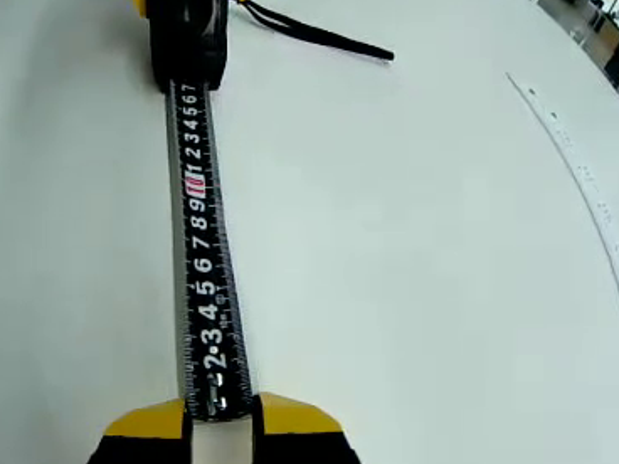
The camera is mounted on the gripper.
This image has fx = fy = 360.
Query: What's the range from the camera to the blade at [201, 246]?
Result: Around 14.2 centimeters.
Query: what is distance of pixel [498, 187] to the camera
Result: About 22.1 centimeters from the camera.
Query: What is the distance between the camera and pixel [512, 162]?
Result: Around 24.1 centimeters.
